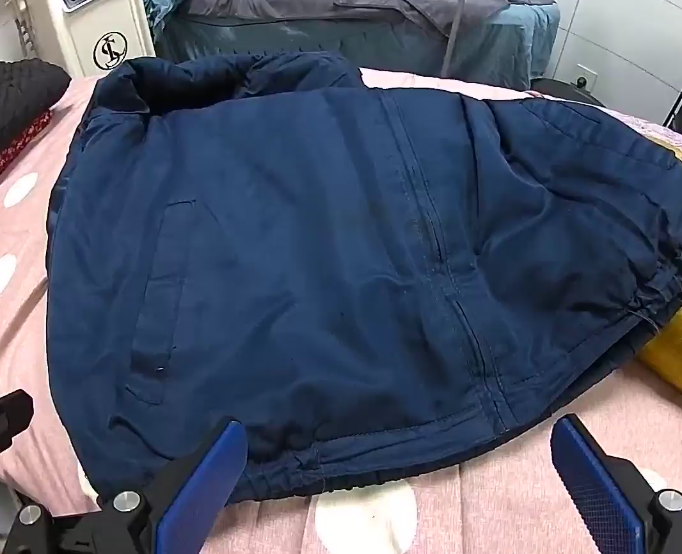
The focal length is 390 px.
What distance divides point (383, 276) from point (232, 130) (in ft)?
0.536

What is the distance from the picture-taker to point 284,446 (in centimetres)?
18.0

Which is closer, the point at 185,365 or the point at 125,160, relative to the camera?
the point at 185,365

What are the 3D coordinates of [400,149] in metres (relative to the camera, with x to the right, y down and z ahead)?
(0.036, -0.081, 0.237)

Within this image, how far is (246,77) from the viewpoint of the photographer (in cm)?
35.4

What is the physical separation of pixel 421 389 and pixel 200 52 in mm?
1535

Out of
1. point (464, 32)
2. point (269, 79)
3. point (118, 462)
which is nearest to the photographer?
point (118, 462)

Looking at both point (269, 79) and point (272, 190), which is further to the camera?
point (269, 79)

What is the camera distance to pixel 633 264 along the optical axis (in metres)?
0.181

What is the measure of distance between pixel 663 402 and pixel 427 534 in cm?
20.5

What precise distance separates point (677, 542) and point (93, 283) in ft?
0.895

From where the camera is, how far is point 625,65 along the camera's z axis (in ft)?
3.108

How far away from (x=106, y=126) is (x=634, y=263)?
395mm

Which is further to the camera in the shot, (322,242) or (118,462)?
(322,242)

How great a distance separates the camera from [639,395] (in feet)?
0.703

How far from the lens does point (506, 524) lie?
0.552 ft

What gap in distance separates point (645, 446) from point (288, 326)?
25.3 cm

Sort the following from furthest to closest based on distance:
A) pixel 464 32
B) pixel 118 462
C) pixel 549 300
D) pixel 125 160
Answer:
pixel 464 32, pixel 125 160, pixel 549 300, pixel 118 462

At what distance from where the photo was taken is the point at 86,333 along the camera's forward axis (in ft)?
0.612

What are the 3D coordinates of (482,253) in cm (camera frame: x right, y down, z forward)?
(8.3, -1.5, 22.2)

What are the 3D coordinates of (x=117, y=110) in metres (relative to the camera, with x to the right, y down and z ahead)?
(-0.198, -0.145, 0.278)

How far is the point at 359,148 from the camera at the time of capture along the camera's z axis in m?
0.241

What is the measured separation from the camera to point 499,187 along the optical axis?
227 millimetres
